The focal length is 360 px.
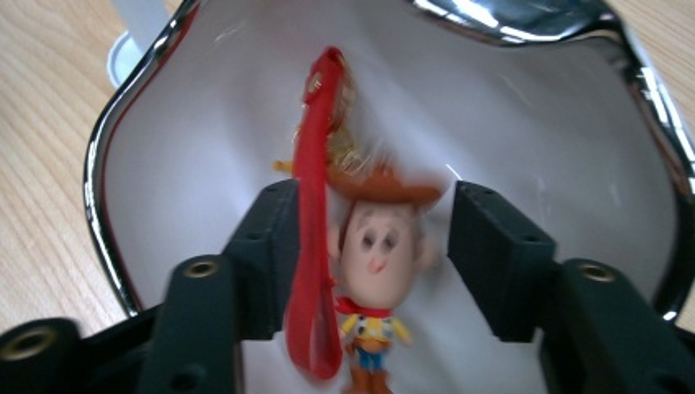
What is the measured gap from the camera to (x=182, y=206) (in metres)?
0.110

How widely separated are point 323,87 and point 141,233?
76 mm

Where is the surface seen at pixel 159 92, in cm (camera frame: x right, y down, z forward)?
(-4.9, -2.7, 9.3)

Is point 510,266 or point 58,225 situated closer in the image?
point 510,266

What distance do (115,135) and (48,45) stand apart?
17.5 cm

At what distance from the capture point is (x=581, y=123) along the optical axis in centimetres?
8.6

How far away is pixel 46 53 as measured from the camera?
19.6cm

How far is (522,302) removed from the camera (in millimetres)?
72

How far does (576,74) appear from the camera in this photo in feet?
0.257

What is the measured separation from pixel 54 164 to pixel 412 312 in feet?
0.598

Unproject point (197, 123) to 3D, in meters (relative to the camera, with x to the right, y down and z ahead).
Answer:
(-0.046, -0.023, 0.111)

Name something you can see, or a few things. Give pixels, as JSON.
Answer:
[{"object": "white dish", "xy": [531, 123]}]

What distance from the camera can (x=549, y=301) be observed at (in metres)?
0.068

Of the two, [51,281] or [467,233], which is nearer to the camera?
[467,233]

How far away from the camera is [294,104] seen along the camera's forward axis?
0.452 feet

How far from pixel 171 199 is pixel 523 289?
0.310 feet

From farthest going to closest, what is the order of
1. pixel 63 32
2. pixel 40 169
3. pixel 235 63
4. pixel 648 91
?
pixel 63 32, pixel 40 169, pixel 235 63, pixel 648 91

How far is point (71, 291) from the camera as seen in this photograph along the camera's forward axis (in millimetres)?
152
